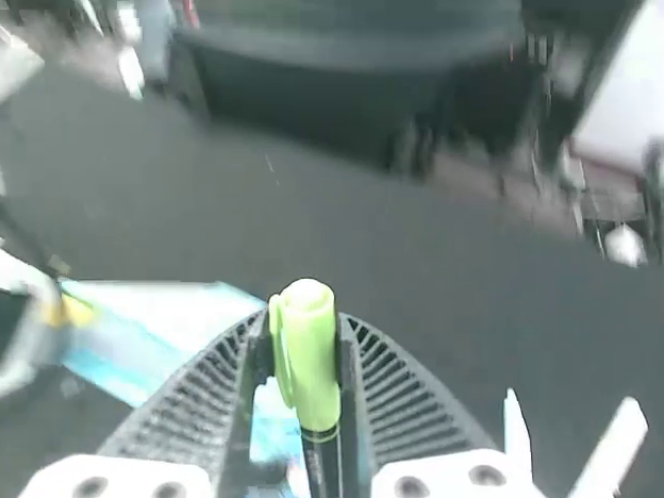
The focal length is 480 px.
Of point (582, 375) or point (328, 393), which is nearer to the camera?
point (328, 393)

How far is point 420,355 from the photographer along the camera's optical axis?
0.399 m

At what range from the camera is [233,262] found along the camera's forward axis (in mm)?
448

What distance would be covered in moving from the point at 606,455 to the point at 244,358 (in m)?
0.357

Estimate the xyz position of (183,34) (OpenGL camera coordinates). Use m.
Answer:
(-0.176, 0.255, -0.571)

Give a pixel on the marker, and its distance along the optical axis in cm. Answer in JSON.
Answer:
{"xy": [305, 354], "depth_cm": 11.9}

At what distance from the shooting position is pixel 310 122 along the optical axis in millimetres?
633

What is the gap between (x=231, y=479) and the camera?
0.085 m

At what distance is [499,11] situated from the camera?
597 mm

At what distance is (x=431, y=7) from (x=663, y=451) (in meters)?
0.506

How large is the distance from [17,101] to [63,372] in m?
0.391

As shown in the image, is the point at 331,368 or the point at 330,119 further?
the point at 330,119

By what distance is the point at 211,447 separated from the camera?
8.3 cm

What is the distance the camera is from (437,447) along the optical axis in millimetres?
83

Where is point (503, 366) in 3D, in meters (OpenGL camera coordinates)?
(0.141, -0.097, -0.399)

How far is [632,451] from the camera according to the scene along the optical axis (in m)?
0.360

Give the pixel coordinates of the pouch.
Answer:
(153, 322)

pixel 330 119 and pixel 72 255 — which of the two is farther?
pixel 330 119

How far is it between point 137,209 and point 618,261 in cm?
48.1
